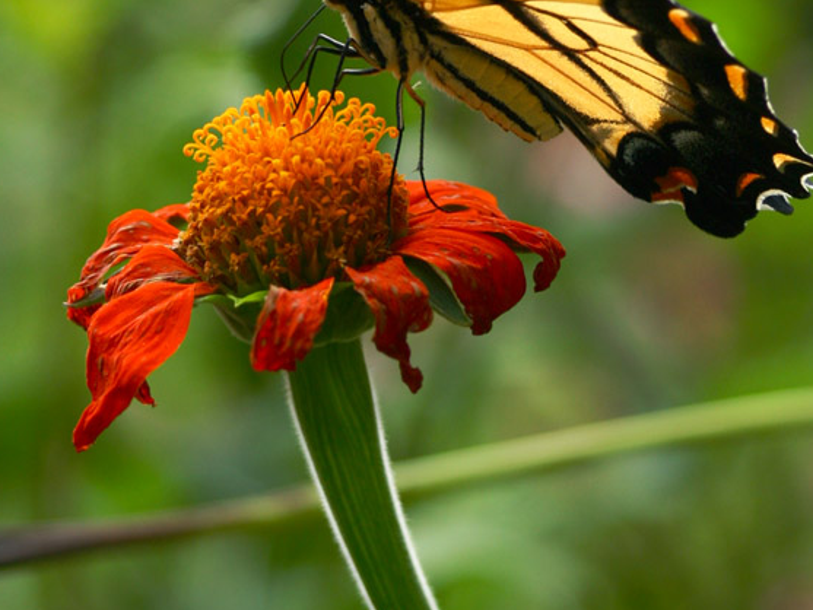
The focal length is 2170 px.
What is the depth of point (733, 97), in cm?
25.7
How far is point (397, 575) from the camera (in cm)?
19.8
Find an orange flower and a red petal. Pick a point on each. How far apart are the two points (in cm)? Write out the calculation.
Orange flower: pixel (297, 250), depth ~ 22.5 cm
Red petal: pixel (132, 349), depth ~ 21.1 cm
Gap in the image plane ~ 1.7 cm
Depth gap = 22.5 - 21.1 = 1.4 cm
Distance = sqrt(gap in the image plane**2 + depth gap**2) = sqrt(1.7**2 + 1.4**2) = 2.2 cm
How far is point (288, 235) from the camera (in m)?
0.23
